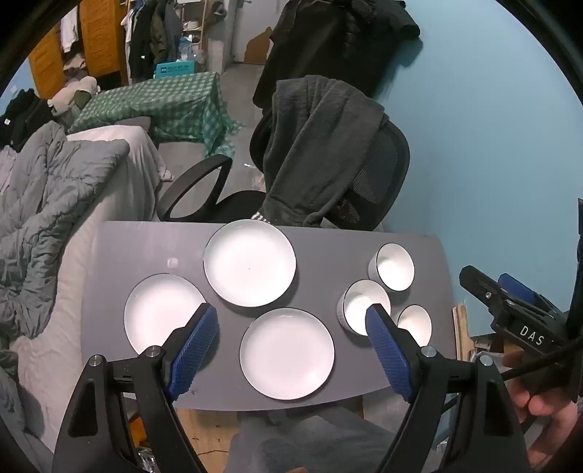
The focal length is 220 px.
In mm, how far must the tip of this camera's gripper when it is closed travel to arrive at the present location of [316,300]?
300

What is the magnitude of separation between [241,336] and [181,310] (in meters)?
0.117

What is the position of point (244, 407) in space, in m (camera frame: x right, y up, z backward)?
(-0.083, -0.284, -0.311)

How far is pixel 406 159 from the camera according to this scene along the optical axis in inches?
17.34

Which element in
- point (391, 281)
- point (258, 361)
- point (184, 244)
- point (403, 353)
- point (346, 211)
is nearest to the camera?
point (403, 353)

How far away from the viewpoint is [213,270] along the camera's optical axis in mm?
376

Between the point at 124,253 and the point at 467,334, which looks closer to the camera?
the point at 124,253

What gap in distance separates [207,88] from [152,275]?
4.202 feet

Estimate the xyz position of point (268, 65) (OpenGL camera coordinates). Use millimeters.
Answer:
(-107, 819, -765)

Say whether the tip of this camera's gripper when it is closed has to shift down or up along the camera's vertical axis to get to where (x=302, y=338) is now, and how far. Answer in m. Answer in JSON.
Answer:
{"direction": "down", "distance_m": 0.133}

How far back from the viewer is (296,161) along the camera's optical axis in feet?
1.867

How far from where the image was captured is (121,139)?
0.651 meters

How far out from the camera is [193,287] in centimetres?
36.7

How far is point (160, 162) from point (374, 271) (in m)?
1.264

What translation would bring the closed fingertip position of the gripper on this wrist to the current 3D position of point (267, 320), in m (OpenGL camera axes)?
(-0.043, -0.097, -0.246)

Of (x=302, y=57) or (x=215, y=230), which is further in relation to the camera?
(x=302, y=57)

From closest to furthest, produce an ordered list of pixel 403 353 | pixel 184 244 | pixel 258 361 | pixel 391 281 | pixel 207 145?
pixel 403 353
pixel 258 361
pixel 184 244
pixel 391 281
pixel 207 145

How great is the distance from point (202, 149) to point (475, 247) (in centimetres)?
151.5

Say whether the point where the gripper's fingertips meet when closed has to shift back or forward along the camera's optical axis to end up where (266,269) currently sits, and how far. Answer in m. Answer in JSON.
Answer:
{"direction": "forward", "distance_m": 0.274}

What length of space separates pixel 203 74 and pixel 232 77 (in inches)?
31.66

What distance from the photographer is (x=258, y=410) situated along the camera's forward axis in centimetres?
32.8

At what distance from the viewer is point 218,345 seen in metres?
0.348

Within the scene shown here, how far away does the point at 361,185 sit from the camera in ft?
1.784

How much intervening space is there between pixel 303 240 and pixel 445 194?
1.539ft

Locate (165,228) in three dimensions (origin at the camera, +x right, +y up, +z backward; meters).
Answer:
(-0.257, 0.035, -0.402)

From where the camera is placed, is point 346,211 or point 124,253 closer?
point 124,253

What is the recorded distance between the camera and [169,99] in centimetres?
98.1
